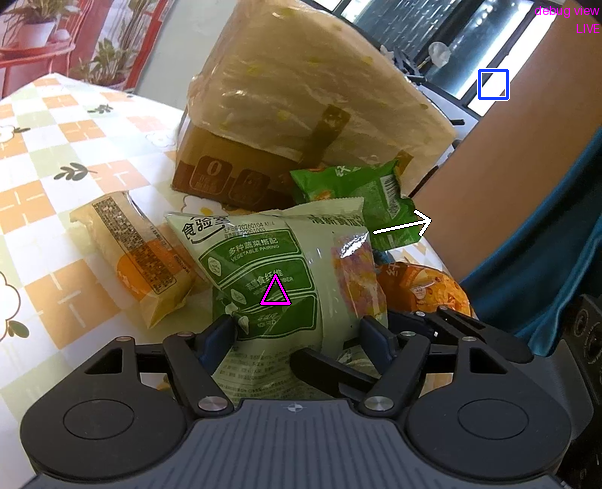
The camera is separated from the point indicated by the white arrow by 0.70m.
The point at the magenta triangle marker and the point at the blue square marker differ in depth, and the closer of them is the point at the magenta triangle marker.
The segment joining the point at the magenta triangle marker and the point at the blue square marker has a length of 1.89m.
